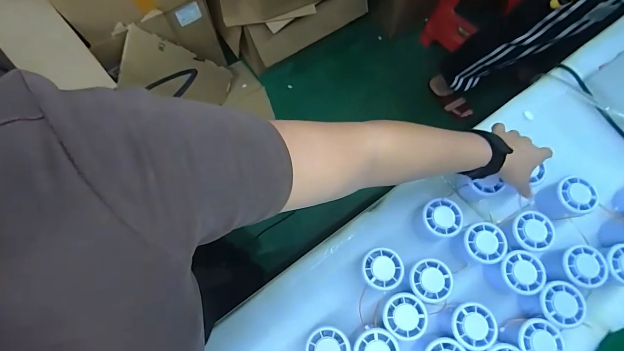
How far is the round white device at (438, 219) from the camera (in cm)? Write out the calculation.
Endpoints: (414, 220), (463, 219)
Actual size ≈ 7.1 cm
Size in the image = sqrt((463 - 414)^2 + (220 - 219)^2) = 49 px
Focal length ≈ 330 px
Depth = focal length * actual size / size in the image = 330 * 7.1 / 49 = 47.8 cm
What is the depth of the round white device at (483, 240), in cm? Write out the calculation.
Endpoints: (451, 244), (507, 244)
Actual size ≈ 8.0 cm
Size in the image = 507 - 451 = 56 px
Depth = focal length * actual size / size in the image = 330 * 8.0 / 56 = 47.1 cm
